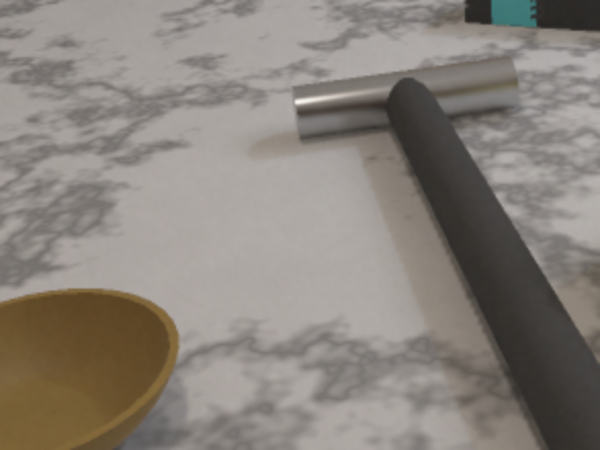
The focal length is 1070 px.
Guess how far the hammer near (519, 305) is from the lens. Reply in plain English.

About 33 cm.

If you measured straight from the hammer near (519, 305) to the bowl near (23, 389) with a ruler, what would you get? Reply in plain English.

16 cm or so.

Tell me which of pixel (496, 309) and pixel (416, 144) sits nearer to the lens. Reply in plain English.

The closer one is pixel (496, 309).

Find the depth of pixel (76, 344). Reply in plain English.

Estimated at 37 cm.

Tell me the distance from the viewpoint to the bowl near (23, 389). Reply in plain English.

That's 37 cm.

